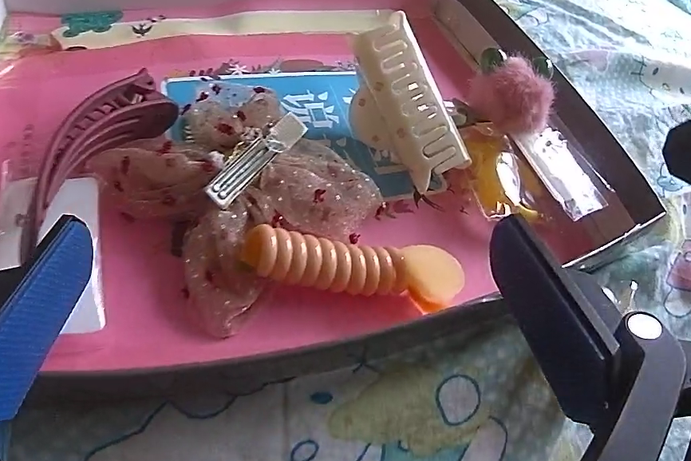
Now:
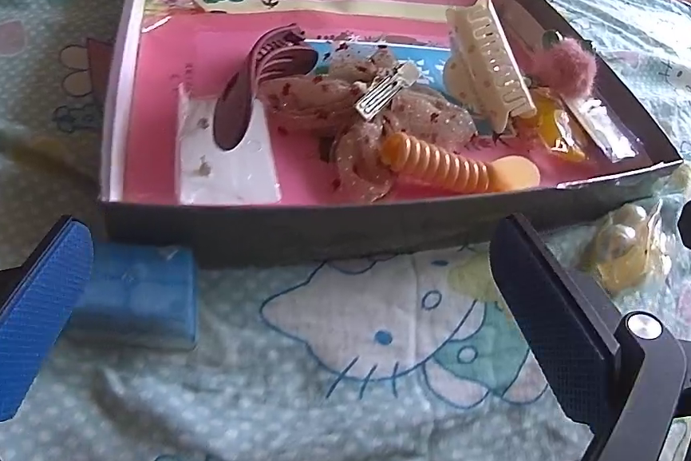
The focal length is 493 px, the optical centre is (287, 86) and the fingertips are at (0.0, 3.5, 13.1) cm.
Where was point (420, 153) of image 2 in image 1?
[292, 253]
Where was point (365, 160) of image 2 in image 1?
[222, 262]
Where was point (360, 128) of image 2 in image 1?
[214, 218]
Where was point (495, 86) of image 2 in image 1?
[411, 135]
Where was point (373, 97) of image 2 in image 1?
[232, 174]
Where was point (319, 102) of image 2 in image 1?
[166, 181]
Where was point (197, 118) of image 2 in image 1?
[13, 213]
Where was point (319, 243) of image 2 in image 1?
[158, 378]
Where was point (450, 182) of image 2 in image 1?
[340, 284]
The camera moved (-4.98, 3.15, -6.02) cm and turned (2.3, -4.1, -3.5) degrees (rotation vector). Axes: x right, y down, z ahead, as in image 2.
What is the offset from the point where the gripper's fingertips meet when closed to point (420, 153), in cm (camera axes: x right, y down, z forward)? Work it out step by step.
Match in image 1: (292, 253)
Lens distortion: small
Corrected for the turn = (292, 253) rotated by (-2.3, 4.1, 3.5) degrees = (317, 277)
Parallax in y = 277 - 153 = 124 px
Pixels from centre = 277 - 86 = 191 px
Depth = (focal length * move down - pixels from centre * move ahead) / parallax = (493 * 3.15 - 191 * (-6.02)) / 124 = (1552.95 - (-1149.82)) / 124 = 2702.77 / 124 = 21.8 cm
Right of the camera: about 6.0 cm
Down from the camera: about 3.1 cm
Offset = (right, down, depth) - fingertips = (6.0, 3.1, 21.8) - (0.0, 3.5, 13.1) = (6.0, -0.4, 8.7) cm
Between the fingers? no
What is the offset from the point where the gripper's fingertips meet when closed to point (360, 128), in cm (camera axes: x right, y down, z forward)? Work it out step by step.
Match in image 1: (214, 218)
Lens distortion: small
Corrected for the turn = (214, 218) rotated by (-2.3, 4.1, 3.5) degrees = (241, 235)
Parallax in x = 241 - 360 = -119 px
Pixels from centre = 241 - 287 = -46 px
Depth = (focal length * move right - pixels from centre * move ahead) / parallax = (493 * (-4.98) - (-46) * (-6.02)) / (-119) = (-2455.14 - 276.92) / (-119) = -2732.06 / (-119) = 23.0 cm
Right of the camera = (x - centre x) * depth / focal length = (360 - 287) * 23.0 / 493 = 3.4 cm
Down from the camera = (y - centre y) * depth / focal length = (128 - 86) * 23.0 / 493 = 2.0 cm
Offset = (right, down, depth) - fingertips = (3.4, 2.0, 23.0) - (0.0, 3.5, 13.1) = (3.4, -1.5, 9.9) cm
Between the fingers? no
